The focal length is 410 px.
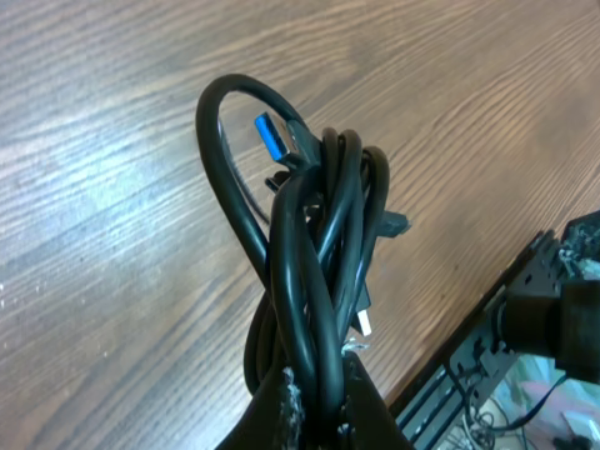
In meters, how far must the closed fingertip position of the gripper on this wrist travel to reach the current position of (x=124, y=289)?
0.255

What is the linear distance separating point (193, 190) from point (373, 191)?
0.257m

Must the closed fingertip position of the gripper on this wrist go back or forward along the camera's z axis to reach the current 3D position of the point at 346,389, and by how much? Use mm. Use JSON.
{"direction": "back", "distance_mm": 21}

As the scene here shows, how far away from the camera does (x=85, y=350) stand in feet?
0.971

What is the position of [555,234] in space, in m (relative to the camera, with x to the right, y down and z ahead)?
(0.353, 0.013, 0.535)

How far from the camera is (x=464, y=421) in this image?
1.322ft

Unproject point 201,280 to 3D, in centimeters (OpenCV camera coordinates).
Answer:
(-7.9, 4.5, 33.5)

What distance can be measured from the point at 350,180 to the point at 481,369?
39.2 centimetres

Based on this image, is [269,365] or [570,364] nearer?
[269,365]

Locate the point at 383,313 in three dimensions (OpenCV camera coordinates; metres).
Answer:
(0.084, 0.088, 0.404)

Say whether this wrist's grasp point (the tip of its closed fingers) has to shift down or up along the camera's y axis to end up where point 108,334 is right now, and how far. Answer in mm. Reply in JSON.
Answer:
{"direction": "down", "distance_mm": 45}

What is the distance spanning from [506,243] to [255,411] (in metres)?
0.504

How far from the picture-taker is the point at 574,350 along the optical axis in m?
0.317

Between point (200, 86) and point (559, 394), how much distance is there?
1485 millimetres

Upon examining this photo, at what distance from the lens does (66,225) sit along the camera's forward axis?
300 mm

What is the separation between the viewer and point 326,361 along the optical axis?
0.255 feet

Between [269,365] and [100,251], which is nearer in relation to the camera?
[269,365]

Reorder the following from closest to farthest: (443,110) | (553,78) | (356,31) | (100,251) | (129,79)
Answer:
(100,251), (129,79), (356,31), (443,110), (553,78)

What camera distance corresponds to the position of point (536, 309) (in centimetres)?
36.9

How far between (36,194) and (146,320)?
11.7cm

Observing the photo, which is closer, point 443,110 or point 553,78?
point 443,110

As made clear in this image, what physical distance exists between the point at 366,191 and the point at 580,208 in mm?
608

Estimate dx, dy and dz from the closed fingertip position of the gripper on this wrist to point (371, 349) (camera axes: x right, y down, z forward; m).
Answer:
(0.065, 0.088, 0.298)

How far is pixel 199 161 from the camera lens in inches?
13.58

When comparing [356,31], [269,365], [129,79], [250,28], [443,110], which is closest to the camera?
[269,365]

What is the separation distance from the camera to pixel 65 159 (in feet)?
1.000

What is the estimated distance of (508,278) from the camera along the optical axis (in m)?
0.470
